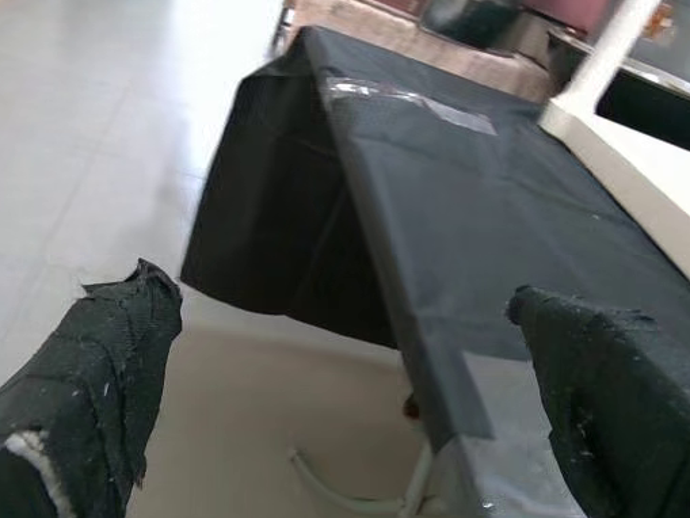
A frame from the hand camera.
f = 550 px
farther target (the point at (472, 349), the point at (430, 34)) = The point at (430, 34)
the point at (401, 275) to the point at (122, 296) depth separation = 0.21 m
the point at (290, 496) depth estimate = 0.91 m
